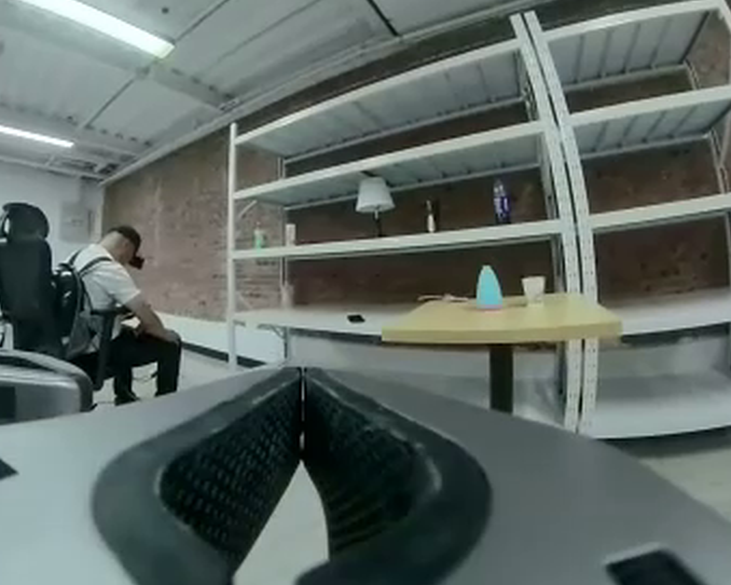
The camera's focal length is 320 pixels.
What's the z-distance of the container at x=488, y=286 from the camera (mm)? 1067 millimetres
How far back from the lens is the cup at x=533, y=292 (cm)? 105.7 centimetres
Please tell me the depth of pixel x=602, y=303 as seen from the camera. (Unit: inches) 67.6 inches
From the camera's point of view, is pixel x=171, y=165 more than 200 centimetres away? yep
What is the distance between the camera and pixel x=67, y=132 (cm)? 277.1 centimetres
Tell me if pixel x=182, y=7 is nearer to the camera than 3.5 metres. yep
